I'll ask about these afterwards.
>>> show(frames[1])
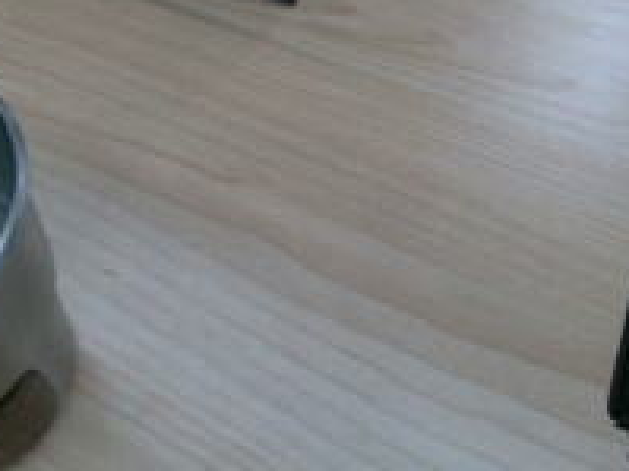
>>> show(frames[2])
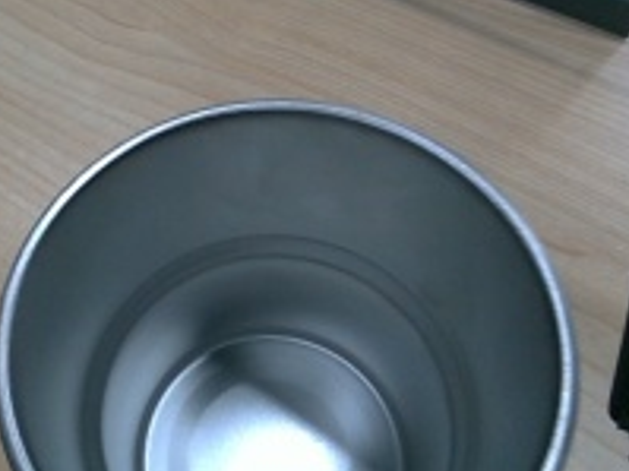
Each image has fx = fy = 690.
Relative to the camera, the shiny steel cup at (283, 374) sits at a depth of 17.3 cm.
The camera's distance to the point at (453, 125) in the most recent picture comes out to 22.1 cm.
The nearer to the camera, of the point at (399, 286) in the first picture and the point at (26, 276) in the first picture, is the point at (26, 276) in the first picture.
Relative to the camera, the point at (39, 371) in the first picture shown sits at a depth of 15.0 cm.
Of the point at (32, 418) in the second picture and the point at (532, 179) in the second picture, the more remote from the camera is the point at (532, 179) in the second picture.
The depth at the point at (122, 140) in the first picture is 22.8 cm.
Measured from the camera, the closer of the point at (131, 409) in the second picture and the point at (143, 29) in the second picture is the point at (131, 409) in the second picture.
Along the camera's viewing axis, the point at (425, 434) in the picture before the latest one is 18.7 cm out.
